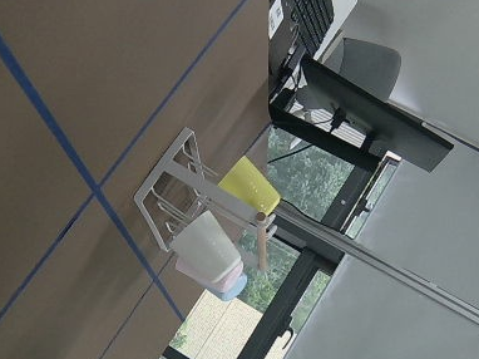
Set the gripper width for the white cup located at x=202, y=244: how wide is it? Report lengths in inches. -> 3.2in
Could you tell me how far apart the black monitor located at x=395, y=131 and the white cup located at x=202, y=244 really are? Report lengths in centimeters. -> 53.7cm
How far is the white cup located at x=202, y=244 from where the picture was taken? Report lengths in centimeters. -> 78.8cm
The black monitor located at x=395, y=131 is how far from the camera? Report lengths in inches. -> 44.7in
